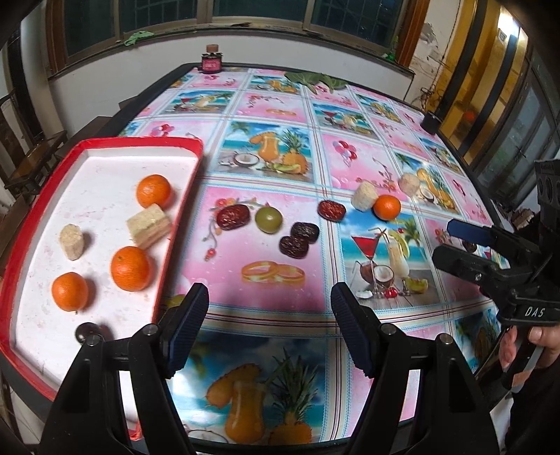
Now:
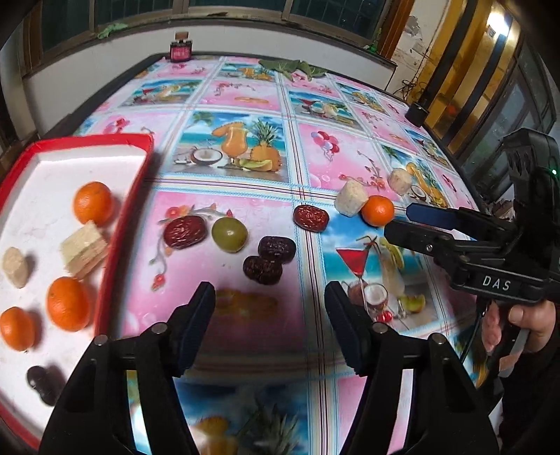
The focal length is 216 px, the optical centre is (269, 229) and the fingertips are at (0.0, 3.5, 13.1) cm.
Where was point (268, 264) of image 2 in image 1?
[298, 241]
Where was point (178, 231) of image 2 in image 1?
[229, 215]
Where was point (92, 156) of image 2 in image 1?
[143, 155]
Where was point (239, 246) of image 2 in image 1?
[276, 228]
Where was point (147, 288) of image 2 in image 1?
[200, 258]
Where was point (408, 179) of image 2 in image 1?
[416, 182]
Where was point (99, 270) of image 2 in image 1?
[161, 242]
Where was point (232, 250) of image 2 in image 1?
[270, 231]
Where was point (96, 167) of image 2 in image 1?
[148, 164]
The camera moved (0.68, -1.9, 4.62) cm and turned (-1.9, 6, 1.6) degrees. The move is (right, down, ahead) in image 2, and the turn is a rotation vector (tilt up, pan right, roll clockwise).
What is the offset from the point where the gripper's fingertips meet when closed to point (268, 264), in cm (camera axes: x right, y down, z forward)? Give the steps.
Same point in image 1: (298, 241)
Lens distortion: small
Without the rotation = (298, 241) rotated by (1.9, -6, -1.6) degrees = (275, 233)
Disparity in y = 233 - 264 = -31 px
Pixels from centre = 233 - 229 = 4 px
Depth = (focal length * move down - pixels from centre * move ahead) / disparity = (216 * (-1.9) - 4 * 4.62) / (-31) = (-410.4 - 18.48) / (-31) = -428.88 / (-31) = 13.8 cm
Right of the camera = (x - centre x) * depth / focal length = (268 - 269) * 13.8 / 216 = -0.1 cm
Down from the camera = (y - centre y) * depth / focal length = (264 - 229) * 13.8 / 216 = 2.2 cm
Offset = (right, down, depth) - fingertips = (-0.1, 2.2, 13.8) - (0.0, 3.5, 13.1) = (-0.1, -1.3, 0.7) cm
Would closing now pinch that exact spot? maybe
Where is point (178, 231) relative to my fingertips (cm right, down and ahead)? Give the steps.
Same point in image 1: (229, 215)
Lens distortion: too large to triangulate
Estimated depth ≈ 14.1 cm
Right of the camera ≈ -6.3 cm
Down from the camera ≈ 0.1 cm
Offset = (right, down, depth) - fingertips = (-6.3, 0.1, 14.1) - (0.0, 3.5, 13.1) = (-6.3, -3.4, 1.0) cm
Would closing now pinch that exact spot? no
